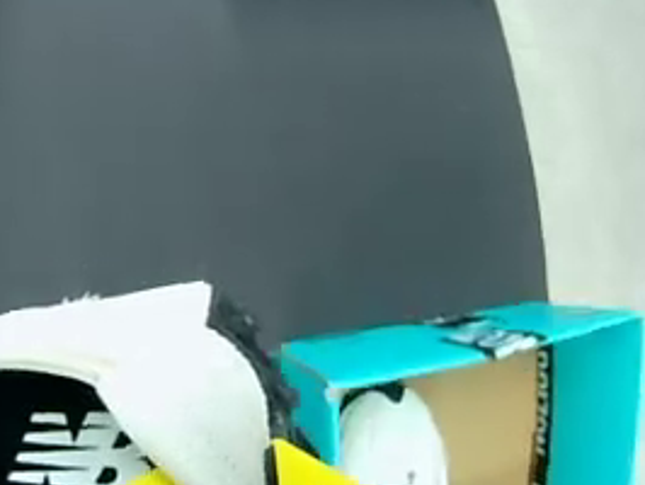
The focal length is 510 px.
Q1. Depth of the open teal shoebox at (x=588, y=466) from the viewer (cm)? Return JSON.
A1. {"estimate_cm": 42.0}

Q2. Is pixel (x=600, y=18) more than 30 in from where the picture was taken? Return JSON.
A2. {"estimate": true}

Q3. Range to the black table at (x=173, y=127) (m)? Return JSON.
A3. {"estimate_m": 0.419}

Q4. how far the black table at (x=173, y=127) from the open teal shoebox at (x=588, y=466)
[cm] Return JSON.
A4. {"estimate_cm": 50.1}

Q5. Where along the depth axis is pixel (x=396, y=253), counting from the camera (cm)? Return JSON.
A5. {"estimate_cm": 47.1}

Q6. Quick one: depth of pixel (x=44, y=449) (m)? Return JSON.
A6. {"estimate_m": 0.123}

